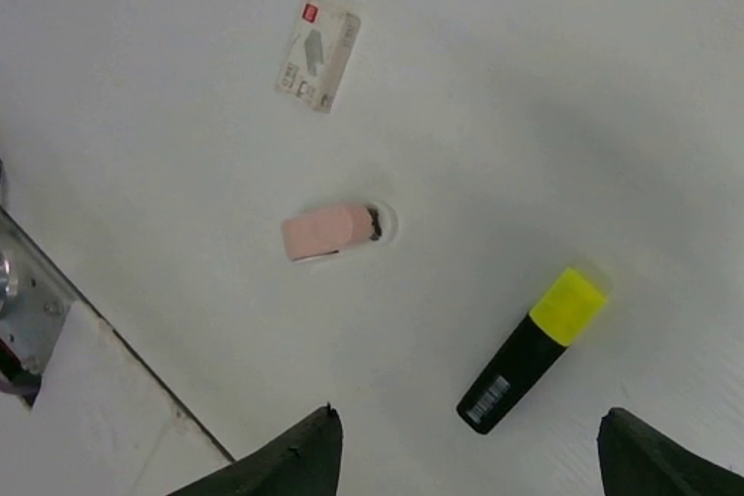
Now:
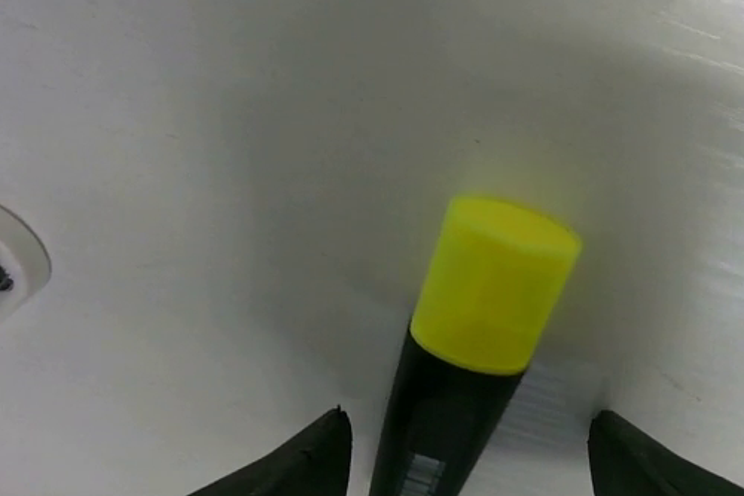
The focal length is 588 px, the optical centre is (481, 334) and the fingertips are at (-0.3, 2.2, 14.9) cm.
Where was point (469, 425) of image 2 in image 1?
[533, 366]
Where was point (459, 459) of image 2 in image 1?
[519, 387]
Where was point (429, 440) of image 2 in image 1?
[511, 368]
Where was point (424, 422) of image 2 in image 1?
[514, 357]
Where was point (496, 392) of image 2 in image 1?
[551, 352]
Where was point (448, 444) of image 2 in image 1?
[519, 375]
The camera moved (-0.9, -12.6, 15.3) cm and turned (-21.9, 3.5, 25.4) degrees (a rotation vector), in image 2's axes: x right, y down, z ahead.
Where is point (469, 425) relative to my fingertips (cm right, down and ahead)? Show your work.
In image 1: (533, 366)
Lens distortion: small
Without the rotation = (533, 366) rotated by (21.9, -3.5, -25.4) degrees = (457, 123)
Shift in y = 123 − 425 = -302 px
Pixels from centre = 123 − 334 = -211 px
Depth = (focal length × move down − pixels from centre × move ahead) / shift = (588 × (-12.6) − (-211) × 15.3) / (-302) = (-7408.8 − (-3228.3)) / (-302) = -4180.5 / (-302) = 13.8 cm
Right of the camera = (x − centre x) × depth / focal length = (469 − 481) × 13.8 / 588 = -0.3 cm
Down from the camera = (y − centre y) × depth / focal length = (425 − 334) × 13.8 / 588 = 2.1 cm
Offset = (right, down, depth) − fingertips = (-0.3, 2.1, 13.8) − (-0.3, 2.2, 14.9) = (0.0, -0.1, -1.1) cm
Between the fingers? yes
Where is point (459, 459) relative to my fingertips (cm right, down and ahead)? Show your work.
In image 1: (519, 387)
Lens distortion: small
Without the rotation = (519, 387) rotated by (21.9, -3.5, -25.4) degrees = (453, 150)
Shift in y = 150 − 459 = -309 px
Pixels from centre = 150 − 334 = -184 px
Depth = (focal length × move down − pixels from centre × move ahead) / shift = (588 × (-12.6) − (-184) × 15.3) / (-309) = (-7408.8 − (-2815.2)) / (-309) = -4593.6 / (-309) = 14.9 cm
Right of the camera = (x − centre x) × depth / focal length = (459 − 481) × 14.9 / 588 = -0.6 cm
Down from the camera = (y − centre y) × depth / focal length = (459 − 334) × 14.9 / 588 = 3.2 cm
Offset = (right, down, depth) − fingertips = (-0.6, 3.2, 14.9) − (-0.3, 2.2, 14.9) = (-0.3, 1.0, 0.0) cm
Between the fingers? yes
